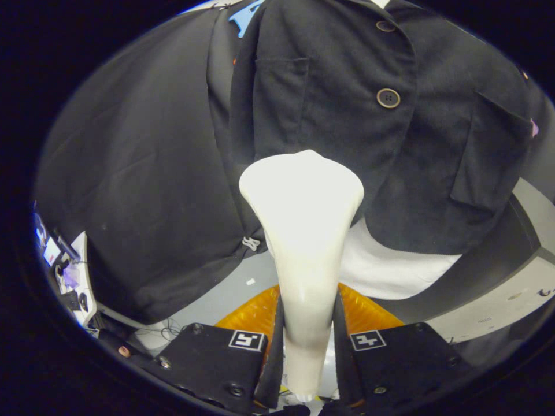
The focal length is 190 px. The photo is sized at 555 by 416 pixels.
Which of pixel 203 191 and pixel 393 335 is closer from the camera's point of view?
pixel 393 335

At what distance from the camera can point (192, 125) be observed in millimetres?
650

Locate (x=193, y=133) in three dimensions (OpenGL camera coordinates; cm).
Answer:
(-37.3, 35.4, -67.2)

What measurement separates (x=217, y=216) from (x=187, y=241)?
217mm

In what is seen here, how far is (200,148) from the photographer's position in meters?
0.727

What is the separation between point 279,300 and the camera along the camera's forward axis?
110mm

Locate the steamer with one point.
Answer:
(302, 231)

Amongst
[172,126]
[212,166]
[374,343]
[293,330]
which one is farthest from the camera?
[212,166]

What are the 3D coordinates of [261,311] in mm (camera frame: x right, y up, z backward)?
(-13, -71, -96)

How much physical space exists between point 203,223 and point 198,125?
531 millimetres

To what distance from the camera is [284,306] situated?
0.106 m

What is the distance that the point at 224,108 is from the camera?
2.261ft

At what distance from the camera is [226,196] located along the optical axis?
3.082 feet

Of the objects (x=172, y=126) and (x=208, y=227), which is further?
(x=208, y=227)

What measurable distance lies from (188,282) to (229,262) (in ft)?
1.046

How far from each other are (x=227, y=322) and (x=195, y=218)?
0.841 metres

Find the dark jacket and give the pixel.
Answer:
(341, 115)

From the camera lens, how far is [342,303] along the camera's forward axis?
0.097 meters

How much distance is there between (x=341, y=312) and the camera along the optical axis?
86 mm
